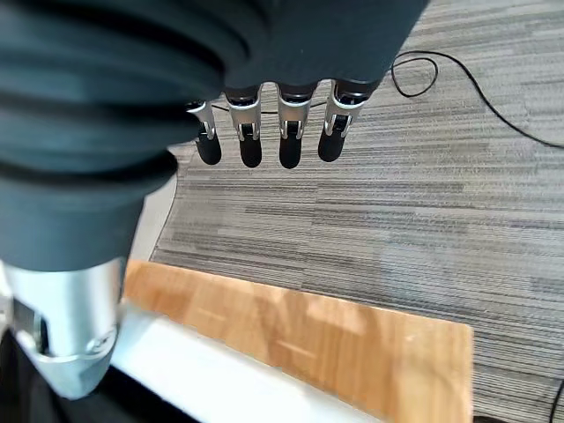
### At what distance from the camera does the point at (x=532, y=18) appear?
0.65 m

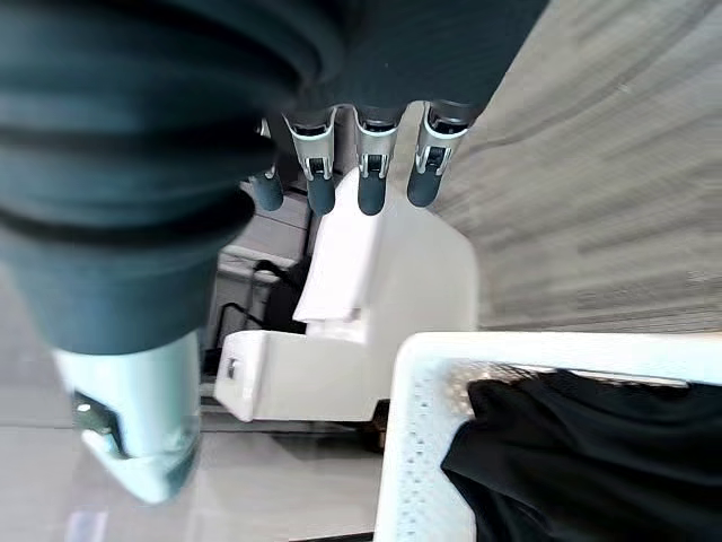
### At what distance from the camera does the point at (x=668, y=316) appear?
0.55 m

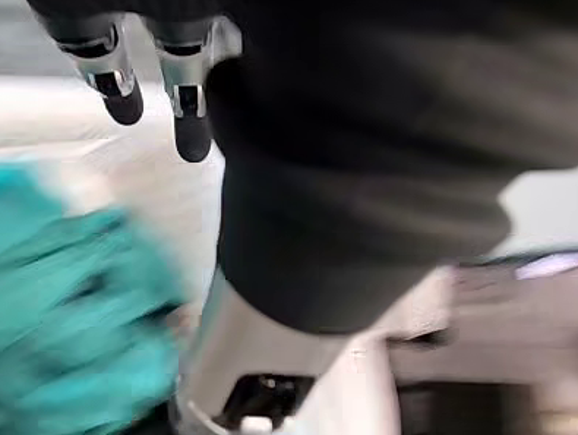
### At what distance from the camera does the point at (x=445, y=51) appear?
0.05 m

